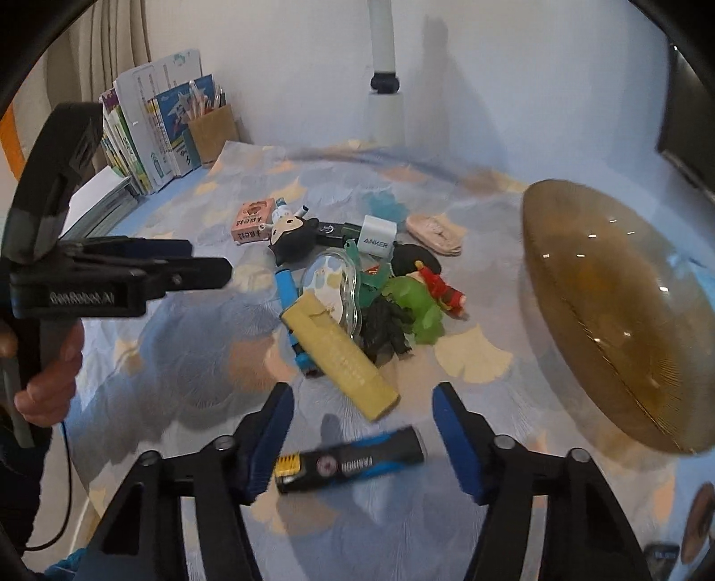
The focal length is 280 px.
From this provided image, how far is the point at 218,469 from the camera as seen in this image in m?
0.061

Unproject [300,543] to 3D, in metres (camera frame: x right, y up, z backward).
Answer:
(-0.032, -0.124, -0.108)

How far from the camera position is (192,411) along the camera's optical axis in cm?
15.8

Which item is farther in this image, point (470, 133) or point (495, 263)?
point (470, 133)

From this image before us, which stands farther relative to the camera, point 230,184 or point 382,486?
point 230,184

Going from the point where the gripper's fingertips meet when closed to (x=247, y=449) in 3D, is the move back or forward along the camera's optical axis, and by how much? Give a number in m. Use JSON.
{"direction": "back", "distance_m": 0.057}

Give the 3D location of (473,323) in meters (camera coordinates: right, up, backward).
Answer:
(0.082, -0.007, -0.188)

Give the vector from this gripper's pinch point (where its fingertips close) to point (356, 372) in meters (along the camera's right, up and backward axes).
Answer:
(-0.003, 0.005, -0.019)

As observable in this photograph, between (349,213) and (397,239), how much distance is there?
6.3 cm

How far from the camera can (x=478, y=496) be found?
62 mm

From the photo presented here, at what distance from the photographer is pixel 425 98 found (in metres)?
0.300

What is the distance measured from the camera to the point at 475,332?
18.3 cm

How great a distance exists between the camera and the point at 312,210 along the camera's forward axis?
0.284 metres

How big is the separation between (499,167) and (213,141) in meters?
0.521

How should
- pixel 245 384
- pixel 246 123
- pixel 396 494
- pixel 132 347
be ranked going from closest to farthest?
1. pixel 396 494
2. pixel 245 384
3. pixel 132 347
4. pixel 246 123

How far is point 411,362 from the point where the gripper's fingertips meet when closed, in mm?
56

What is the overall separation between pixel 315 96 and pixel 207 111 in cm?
21.9

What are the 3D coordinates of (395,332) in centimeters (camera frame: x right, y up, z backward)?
(2.2, -1.1, -17.1)

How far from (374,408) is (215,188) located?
0.416 m

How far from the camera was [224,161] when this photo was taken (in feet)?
1.390

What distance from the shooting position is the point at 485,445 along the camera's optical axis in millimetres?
73

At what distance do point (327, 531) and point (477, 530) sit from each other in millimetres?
82

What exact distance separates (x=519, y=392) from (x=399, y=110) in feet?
1.099

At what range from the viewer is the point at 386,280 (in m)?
0.190

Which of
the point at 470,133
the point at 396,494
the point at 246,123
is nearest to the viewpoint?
the point at 396,494

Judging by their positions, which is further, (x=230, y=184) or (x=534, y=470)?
(x=230, y=184)

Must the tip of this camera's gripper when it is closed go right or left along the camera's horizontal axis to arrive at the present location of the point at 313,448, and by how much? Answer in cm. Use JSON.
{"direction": "left", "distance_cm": 2.8}
